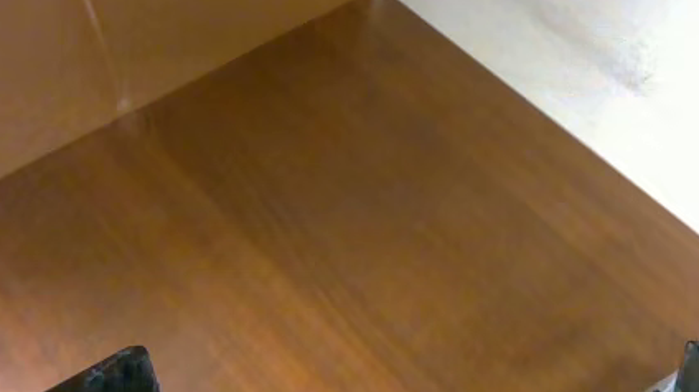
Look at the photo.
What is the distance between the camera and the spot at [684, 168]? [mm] Around 609 mm.
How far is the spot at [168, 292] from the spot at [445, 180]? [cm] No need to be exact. About 33 cm, straight-line.
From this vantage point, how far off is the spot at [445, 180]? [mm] The depth is 650 mm.
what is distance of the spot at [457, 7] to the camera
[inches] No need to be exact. Looks like 29 in.
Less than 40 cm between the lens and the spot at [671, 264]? no
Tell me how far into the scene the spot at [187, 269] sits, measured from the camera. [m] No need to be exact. Somewhere near 0.56 m.
